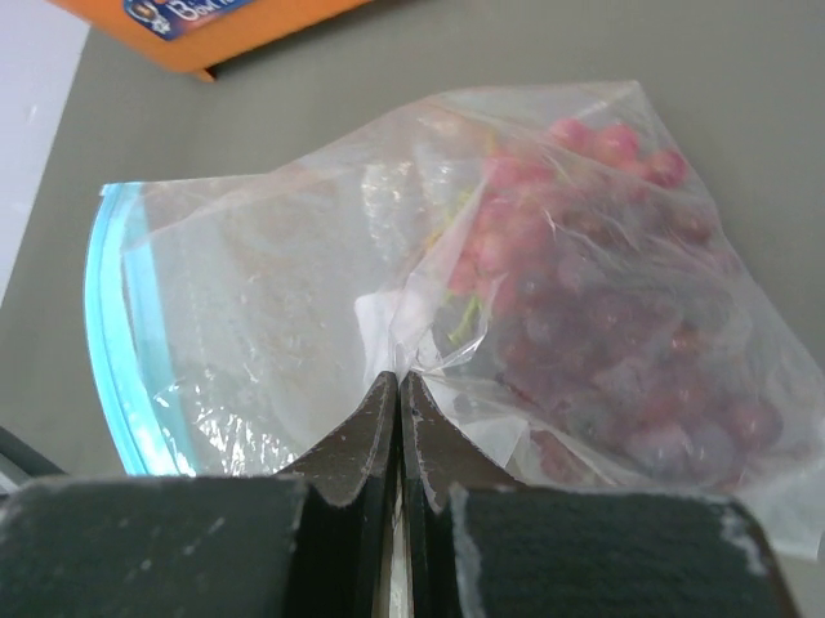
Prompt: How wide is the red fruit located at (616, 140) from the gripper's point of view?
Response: 2.2 cm

